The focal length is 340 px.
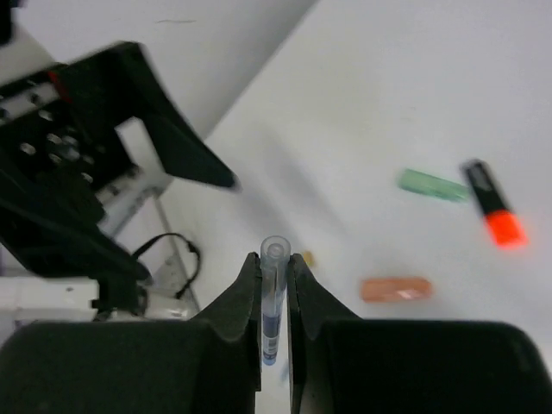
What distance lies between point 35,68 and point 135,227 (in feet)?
2.119

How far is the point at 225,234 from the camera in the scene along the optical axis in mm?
626

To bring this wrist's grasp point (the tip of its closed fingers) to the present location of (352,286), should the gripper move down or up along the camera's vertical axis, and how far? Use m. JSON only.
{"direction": "down", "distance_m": 0.079}

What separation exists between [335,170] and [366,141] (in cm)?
6.3

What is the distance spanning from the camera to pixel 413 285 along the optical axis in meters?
0.398

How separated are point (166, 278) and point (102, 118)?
0.491m

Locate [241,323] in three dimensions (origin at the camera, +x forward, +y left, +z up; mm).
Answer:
(77, 9, -25)

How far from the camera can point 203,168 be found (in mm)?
249

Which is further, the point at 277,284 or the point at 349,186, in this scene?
the point at 349,186

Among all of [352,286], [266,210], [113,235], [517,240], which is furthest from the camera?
[113,235]

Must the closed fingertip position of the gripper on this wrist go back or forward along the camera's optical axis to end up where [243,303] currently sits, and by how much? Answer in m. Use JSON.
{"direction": "back", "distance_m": 0.059}

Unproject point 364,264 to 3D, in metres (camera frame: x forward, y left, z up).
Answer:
(0.450, -0.109, -0.070)

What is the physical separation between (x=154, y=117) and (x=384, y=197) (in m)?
0.323

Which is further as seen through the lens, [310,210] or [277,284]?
[310,210]

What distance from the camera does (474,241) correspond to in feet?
1.249

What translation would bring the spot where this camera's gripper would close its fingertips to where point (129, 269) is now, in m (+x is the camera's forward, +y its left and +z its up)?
(0.033, 0.079, -0.010)

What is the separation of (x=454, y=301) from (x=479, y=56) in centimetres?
31.9

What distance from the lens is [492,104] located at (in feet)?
1.359

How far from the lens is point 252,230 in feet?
1.931

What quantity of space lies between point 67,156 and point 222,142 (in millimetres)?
506

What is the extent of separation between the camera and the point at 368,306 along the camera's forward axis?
0.430m

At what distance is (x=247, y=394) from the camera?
7.3 cm

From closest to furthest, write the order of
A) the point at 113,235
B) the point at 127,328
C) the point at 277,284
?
the point at 127,328 < the point at 277,284 < the point at 113,235

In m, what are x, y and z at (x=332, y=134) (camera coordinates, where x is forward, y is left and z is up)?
(0.548, -0.081, 0.125)

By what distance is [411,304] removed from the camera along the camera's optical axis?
0.400m

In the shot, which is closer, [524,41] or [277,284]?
[277,284]

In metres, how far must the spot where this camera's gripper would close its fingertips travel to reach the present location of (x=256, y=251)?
0.424
